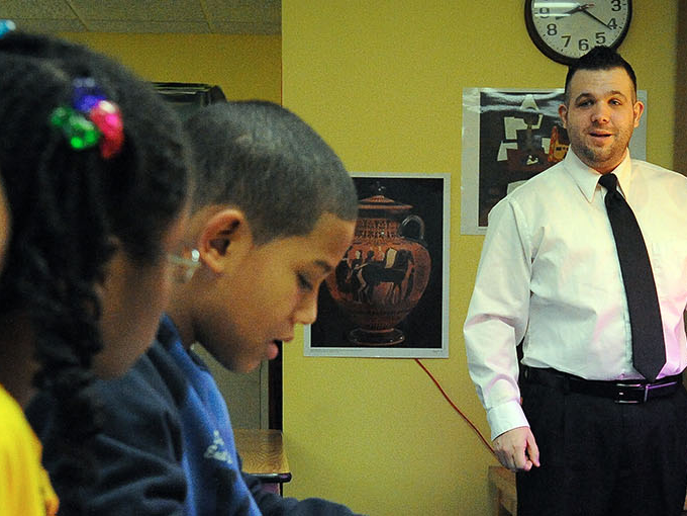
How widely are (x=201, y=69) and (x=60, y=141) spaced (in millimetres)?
4473

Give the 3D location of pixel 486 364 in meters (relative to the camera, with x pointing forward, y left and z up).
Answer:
(2.40, -0.31, -0.23)

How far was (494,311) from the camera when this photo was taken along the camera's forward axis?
246cm

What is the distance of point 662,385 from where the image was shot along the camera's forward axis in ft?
7.74

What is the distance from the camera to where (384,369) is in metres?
3.42

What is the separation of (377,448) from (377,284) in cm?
50

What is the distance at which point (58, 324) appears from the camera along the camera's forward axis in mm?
638

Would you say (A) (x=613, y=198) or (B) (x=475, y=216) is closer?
(A) (x=613, y=198)

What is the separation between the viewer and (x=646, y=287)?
7.86 ft

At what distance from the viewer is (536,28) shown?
11.0 feet

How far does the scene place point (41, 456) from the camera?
861 millimetres

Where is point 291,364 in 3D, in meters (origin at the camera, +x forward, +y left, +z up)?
(3.42, 0.16, -0.33)

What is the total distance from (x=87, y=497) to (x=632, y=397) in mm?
1734

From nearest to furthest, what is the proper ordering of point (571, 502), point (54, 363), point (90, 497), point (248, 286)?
point (54, 363)
point (90, 497)
point (248, 286)
point (571, 502)

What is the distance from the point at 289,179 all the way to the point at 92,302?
562 mm

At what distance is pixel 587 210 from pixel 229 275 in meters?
1.50

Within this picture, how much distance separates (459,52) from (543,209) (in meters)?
1.03

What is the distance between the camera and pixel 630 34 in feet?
11.0

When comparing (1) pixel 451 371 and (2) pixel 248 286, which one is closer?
(2) pixel 248 286

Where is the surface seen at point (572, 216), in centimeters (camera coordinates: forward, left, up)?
(249, -52, 9)

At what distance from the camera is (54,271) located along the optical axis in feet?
2.14

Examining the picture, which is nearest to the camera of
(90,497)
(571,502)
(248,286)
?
(90,497)

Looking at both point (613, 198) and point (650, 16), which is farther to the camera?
point (650, 16)
